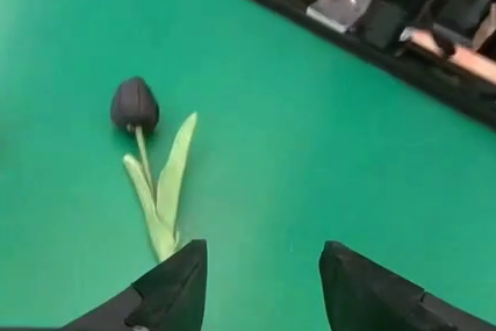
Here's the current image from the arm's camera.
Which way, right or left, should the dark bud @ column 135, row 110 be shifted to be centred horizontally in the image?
right
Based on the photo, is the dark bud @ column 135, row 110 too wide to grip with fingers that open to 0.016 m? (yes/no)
yes
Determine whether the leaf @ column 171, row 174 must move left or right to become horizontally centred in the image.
right
